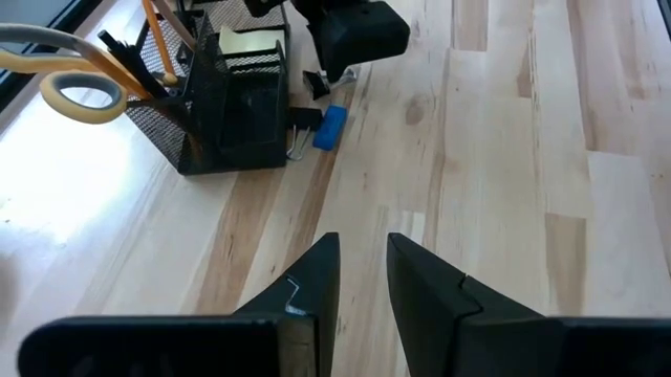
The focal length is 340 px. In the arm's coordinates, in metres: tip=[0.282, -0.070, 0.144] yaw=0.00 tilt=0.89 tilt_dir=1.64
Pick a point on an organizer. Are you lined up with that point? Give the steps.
Organizer: pixel (229, 108)
Spot straight below the gripper: (373, 331)
Error right in the picture ≈ -0.130 m
Error up in the picture ≈ 0.200 m
Picture right, in the arm's axes = (cos(yaw), sin(yaw)) = (cos(0.00), sin(0.00)) = (1.000, 0.000)
Picture up, in the arm's axes = (-sin(yaw), cos(yaw)) = (0.000, 1.000)
Move = error right × picture right + error up × picture up = -0.130 × (1.000, 0.000) + 0.200 × (0.000, 1.000) = (-0.130, 0.200) m
Target = tip + move = (0.282, -0.070) + (-0.130, 0.200) = (0.152, 0.130) m
Distance to move = √((-0.130)² + 0.200²) = 0.239 m
Lined up (within 0.02 m)? 0.239 ≥ 0.02, so no
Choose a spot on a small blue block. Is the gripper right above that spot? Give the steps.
Small blue block: pixel (327, 135)
Spot straight below the gripper: (373, 331)
Error right in the picture ≈ -0.035 m
Error up in the picture ≈ 0.176 m
Picture right, in the arm's axes = (cos(yaw), sin(yaw)) = (cos(0.00), sin(0.00)) = (1.000, 0.000)
Picture up, in the arm's axes = (-sin(yaw), cos(yaw)) = (0.000, 1.000)
Move = error right × picture right + error up × picture up = -0.035 × (1.000, 0.000) + 0.176 × (0.000, 1.000) = (-0.035, 0.176) m
Target = tip + move = (0.282, -0.070) + (-0.035, 0.176) = (0.247, 0.106) m
Distance to move = √((-0.035)² + 0.176²) = 0.179 m
Lined up (within 0.02 m)? 0.179 ≥ 0.02, so no
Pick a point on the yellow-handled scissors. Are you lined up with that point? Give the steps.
Yellow-handled scissors: pixel (91, 71)
Spot straight below the gripper: (373, 331)
Error right in the picture ≈ -0.169 m
Error up in the picture ≈ 0.133 m
Picture right, in the arm's axes = (cos(yaw), sin(yaw)) = (cos(0.00), sin(0.00)) = (1.000, 0.000)
Picture up, in the arm's axes = (-sin(yaw), cos(yaw)) = (0.000, 1.000)
Move = error right × picture right + error up × picture up = -0.169 × (1.000, 0.000) + 0.133 × (0.000, 1.000) = (-0.169, 0.133) m
Target = tip + move = (0.282, -0.070) + (-0.169, 0.133) = (0.113, 0.063) m
Distance to move = √((-0.169)² + 0.133²) = 0.215 m
Lined up (within 0.02 m)? 0.215 ≥ 0.02, so no
